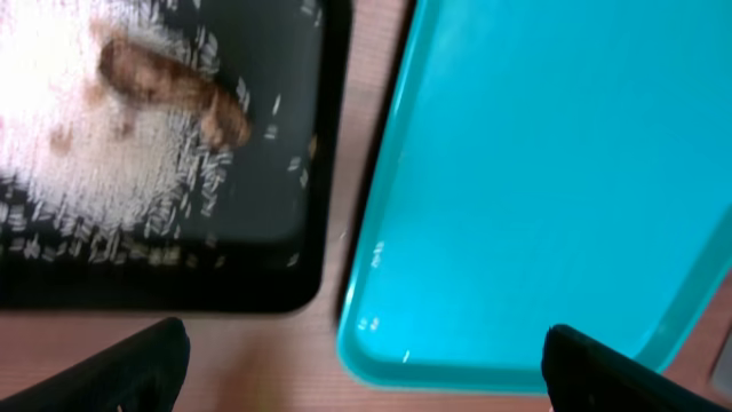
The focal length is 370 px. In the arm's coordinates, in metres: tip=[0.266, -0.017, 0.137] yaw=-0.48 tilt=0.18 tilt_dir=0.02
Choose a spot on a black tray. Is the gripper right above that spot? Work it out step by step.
Black tray: at (268, 223)
Going straight down, the gripper lands at: (332, 198)
Error right in the picture: about -0.038 m
Error up in the picture: about -0.028 m
Picture right, in the arm's axes = (cos(yaw), sin(yaw)) = (cos(-0.48), sin(-0.48)) = (0.887, -0.462)
Picture up, in the arm's axes = (-sin(yaw), cos(yaw)) = (0.462, 0.887)
Move = error right * picture right + error up * picture up = -0.038 * (0.887, -0.462) + (-0.028) * (0.462, 0.887) = (-0.047, -0.007) m
New position = tip + move = (0.266, -0.017) + (-0.047, -0.007) = (0.219, -0.024) m
Distance to move = sqrt((-0.047)^2 + (-0.007)^2) = 0.048 m
Lined up (within 0.02 m)? 0.048 >= 0.02, so no
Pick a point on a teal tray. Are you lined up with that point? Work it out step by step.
Teal tray: at (547, 219)
Going straight down, the gripper lands at: (332, 198)
Error right in the picture: about 0.155 m
Error up in the picture: about -0.036 m
Picture right, in the arm's axes = (cos(yaw), sin(yaw)) = (cos(-0.48), sin(-0.48)) = (0.887, -0.462)
Picture up, in the arm's axes = (-sin(yaw), cos(yaw)) = (0.462, 0.887)
Move = error right * picture right + error up * picture up = 0.155 * (0.887, -0.462) + (-0.036) * (0.462, 0.887) = (0.121, -0.104) m
New position = tip + move = (0.266, -0.017) + (0.121, -0.104) = (0.387, -0.121) m
Distance to move = sqrt(0.121^2 + (-0.104)^2) = 0.160 m
Lined up (within 0.02 m)? 0.160 >= 0.02, so no
